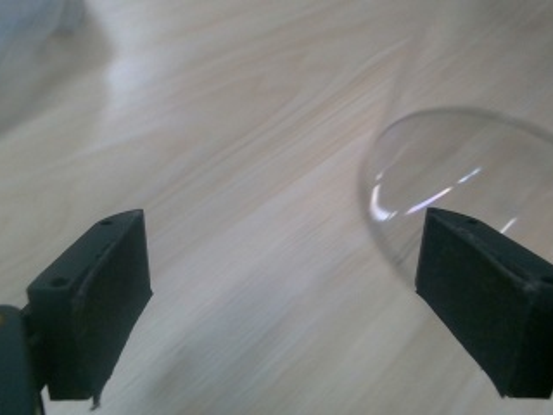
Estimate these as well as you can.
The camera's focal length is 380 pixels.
Which of the two, the surface at 472,369 or the surface at 228,185, is further from the camera? Answer: the surface at 228,185
Tell me the distance from the camera to the surface at 230,246. Answer: 17.3 cm
For the log: distance between the surface at 230,246 and the surface at 431,249? Answer: 9.7 cm
